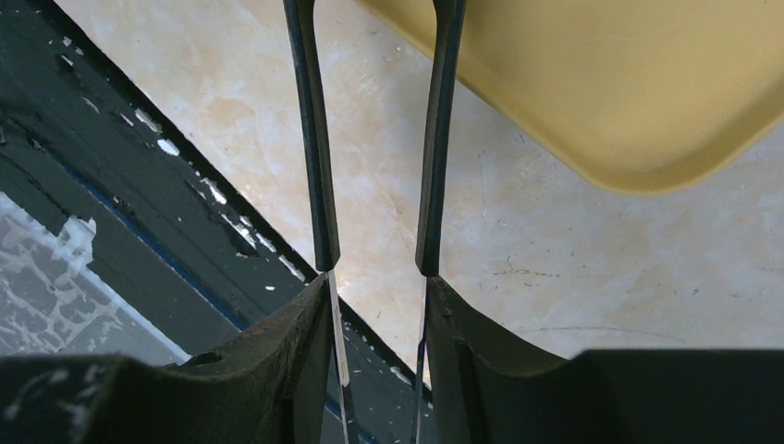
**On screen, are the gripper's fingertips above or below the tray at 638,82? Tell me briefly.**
In the image, the gripper's fingertips are below the tray at 638,82.

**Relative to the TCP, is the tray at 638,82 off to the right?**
yes

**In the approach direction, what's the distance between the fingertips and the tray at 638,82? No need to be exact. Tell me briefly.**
5 centimeters forward.

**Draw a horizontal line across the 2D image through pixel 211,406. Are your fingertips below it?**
No.

